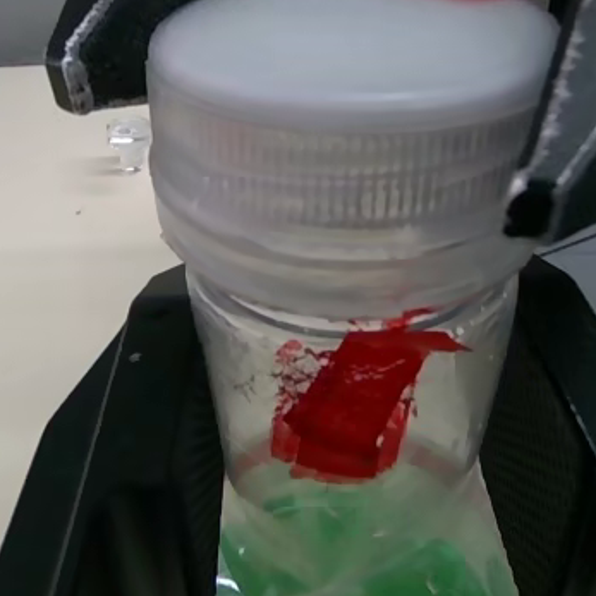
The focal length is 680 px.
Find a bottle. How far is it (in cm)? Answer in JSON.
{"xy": [275, 205], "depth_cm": 5.3}
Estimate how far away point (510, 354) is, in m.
0.069
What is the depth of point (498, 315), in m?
0.064
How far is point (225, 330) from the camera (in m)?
0.063
